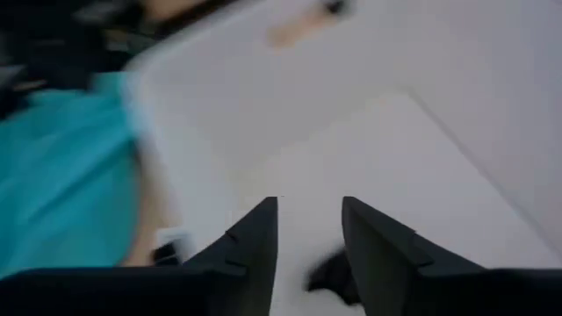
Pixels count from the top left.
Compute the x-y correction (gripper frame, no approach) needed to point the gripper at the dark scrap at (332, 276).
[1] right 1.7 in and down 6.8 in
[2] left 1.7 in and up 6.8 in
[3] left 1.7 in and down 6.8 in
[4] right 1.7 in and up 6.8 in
1
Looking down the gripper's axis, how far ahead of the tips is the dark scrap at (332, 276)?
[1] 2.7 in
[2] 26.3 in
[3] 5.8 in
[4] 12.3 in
3
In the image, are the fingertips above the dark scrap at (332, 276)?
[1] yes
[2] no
1
